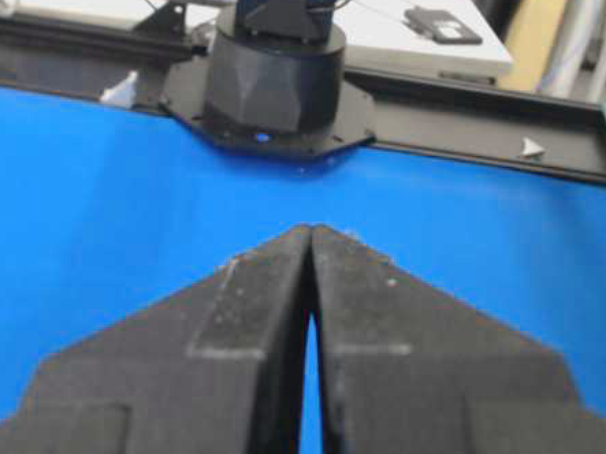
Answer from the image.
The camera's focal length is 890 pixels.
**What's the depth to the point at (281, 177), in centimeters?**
76.3 centimeters

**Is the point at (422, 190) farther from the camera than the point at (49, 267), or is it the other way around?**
the point at (422, 190)

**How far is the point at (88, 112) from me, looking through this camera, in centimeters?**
79.4 centimeters

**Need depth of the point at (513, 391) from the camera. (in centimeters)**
8.4 centimeters

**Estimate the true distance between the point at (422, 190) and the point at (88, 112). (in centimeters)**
30.5 centimeters

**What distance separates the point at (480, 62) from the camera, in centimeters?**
122.3 centimeters

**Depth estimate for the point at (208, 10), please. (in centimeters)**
111.4 centimeters

